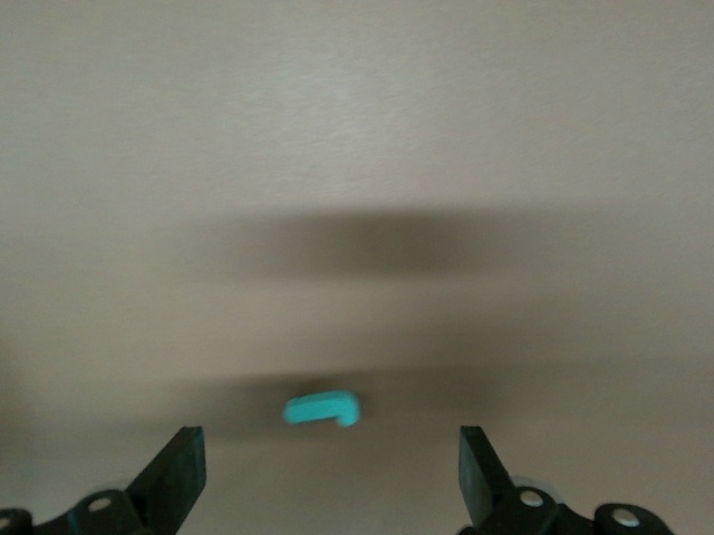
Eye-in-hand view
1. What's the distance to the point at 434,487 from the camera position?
~0.220 m
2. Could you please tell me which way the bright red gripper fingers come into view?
The gripper fingers are black, not red; they come in from the bottom.
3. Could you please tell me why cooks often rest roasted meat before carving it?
Resting helps the meat hold on to more of its juices when it is cut.
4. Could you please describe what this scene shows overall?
A small teal piece with a hooked end lies on a plain, pale beige-grey surface. Two black gripper fingers reach in from the bottom corners, and soft, dark shadows fall across the surface. Nothing else is lying on it.
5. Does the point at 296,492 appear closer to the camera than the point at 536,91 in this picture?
no
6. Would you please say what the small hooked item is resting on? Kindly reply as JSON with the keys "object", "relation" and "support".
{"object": "small teal hooked piece", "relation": "on", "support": "plain pale surface"}
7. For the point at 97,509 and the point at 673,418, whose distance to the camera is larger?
the point at 673,418
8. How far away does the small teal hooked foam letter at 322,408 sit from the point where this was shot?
~0.202 m
